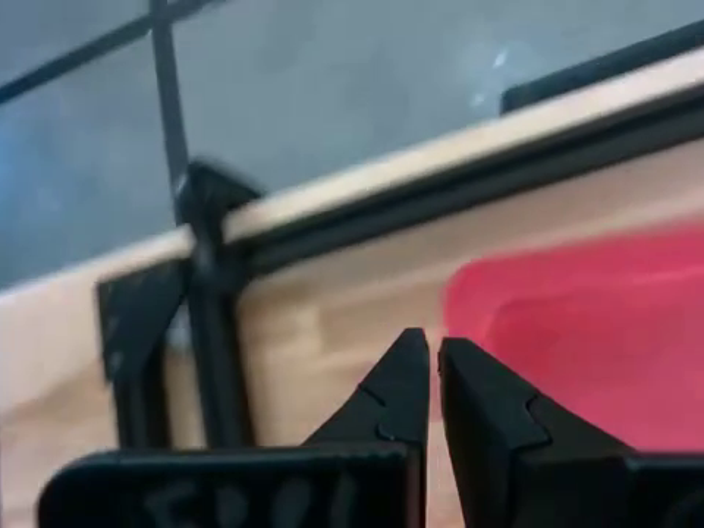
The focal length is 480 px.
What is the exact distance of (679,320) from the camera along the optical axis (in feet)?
0.636

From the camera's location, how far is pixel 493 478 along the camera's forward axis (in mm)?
65

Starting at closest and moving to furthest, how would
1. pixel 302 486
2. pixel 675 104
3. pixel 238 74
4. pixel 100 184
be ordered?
pixel 302 486
pixel 675 104
pixel 238 74
pixel 100 184

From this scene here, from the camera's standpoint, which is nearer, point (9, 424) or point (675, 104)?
point (675, 104)

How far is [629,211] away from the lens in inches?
8.20

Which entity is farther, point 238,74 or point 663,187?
point 238,74

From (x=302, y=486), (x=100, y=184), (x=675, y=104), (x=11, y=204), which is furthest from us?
(x=11, y=204)

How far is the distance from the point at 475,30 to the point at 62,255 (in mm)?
1089

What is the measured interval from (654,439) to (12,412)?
38.1cm

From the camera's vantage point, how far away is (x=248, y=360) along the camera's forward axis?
0.270 meters

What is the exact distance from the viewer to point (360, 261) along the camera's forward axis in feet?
0.835

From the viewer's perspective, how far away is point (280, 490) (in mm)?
36

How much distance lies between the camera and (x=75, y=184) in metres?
1.249

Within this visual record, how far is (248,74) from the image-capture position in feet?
3.590

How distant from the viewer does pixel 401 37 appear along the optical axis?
0.953 meters

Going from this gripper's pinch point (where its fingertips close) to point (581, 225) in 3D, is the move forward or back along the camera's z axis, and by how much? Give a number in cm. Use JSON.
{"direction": "forward", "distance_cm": 10.7}

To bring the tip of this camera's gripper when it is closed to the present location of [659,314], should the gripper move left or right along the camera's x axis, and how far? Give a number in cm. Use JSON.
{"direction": "right", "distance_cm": 11.6}

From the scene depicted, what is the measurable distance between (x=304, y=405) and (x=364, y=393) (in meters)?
0.190

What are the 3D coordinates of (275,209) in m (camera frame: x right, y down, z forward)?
(-0.042, -0.031, 0.271)

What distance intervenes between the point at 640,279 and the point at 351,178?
0.499ft

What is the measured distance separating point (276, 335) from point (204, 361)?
41 millimetres

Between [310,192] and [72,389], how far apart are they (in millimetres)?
200

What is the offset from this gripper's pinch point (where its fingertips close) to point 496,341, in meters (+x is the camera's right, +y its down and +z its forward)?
(0.049, 0.017, 0.114)

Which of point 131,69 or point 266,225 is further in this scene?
point 131,69

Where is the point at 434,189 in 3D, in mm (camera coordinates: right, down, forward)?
(43, -38, 243)

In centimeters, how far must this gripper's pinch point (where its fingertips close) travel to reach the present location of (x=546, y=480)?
5.9

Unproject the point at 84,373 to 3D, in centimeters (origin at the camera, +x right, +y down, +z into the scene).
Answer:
(-16.8, 6.9, 31.3)
